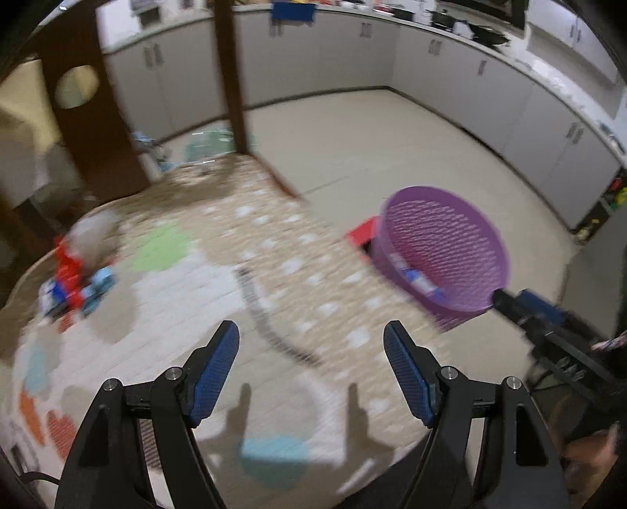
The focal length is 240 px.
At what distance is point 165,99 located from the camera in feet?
3.125

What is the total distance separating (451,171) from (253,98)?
1.303 metres

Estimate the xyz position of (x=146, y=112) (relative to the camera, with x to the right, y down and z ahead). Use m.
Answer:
(-0.950, -0.847, 0.938)

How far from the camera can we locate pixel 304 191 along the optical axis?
0.925 m

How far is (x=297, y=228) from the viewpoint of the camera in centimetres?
25.6

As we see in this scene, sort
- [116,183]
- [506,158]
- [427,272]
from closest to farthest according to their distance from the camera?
[116,183], [427,272], [506,158]

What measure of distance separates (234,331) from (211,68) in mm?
1525

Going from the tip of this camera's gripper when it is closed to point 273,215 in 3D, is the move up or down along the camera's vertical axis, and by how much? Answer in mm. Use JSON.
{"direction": "up", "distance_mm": 86}

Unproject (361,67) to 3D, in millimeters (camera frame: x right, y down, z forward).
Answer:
(401, -1573, 1464)

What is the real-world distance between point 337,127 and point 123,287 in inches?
53.32

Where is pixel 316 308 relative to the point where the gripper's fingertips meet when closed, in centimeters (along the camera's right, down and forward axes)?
(0.4, 0.8, 8.1)

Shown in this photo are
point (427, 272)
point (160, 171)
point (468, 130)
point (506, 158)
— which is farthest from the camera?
point (468, 130)

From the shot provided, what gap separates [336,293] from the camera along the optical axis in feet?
0.712

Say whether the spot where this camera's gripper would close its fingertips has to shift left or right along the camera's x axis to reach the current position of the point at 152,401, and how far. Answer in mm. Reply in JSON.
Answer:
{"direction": "left", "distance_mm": 51}

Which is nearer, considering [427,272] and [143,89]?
[427,272]

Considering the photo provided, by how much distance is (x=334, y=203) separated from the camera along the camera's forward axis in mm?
896

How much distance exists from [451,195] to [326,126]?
1.126m

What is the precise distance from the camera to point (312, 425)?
0.156 meters

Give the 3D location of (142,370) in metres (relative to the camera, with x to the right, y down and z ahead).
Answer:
(-0.163, 0.105, 0.171)

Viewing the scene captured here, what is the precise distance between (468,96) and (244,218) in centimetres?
193.0

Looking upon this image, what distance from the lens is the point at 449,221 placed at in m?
0.367

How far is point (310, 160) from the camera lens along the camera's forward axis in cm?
104.4

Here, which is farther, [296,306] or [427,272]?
[427,272]

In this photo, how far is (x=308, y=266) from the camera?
0.767 feet

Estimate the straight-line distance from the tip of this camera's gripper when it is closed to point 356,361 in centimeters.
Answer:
7.9

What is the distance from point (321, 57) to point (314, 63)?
2.92 inches
